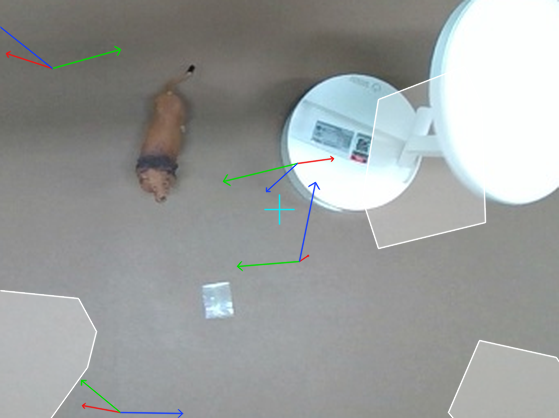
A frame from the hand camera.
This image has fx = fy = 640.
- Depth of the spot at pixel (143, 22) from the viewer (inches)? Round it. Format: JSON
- {"estimate_in": 22}
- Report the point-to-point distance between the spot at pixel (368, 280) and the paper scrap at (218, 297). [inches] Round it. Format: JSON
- {"estimate_in": 5}
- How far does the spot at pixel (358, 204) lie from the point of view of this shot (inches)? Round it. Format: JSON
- {"estimate_in": 21}
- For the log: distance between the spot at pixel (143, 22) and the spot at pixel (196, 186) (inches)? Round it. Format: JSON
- {"estimate_in": 6}
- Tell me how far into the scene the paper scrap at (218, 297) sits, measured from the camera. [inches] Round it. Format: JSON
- {"estimate_in": 22}
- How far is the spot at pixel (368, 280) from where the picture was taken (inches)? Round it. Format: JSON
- {"estimate_in": 22}
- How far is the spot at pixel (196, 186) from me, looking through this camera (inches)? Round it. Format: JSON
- {"estimate_in": 22}
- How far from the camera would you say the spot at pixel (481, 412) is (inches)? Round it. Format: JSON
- {"estimate_in": 23}
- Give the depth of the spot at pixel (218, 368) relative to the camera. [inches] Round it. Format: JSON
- {"estimate_in": 22}
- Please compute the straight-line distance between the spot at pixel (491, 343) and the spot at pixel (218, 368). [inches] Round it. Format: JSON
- {"estimate_in": 10}
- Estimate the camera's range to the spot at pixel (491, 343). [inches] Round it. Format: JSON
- {"estimate_in": 23}
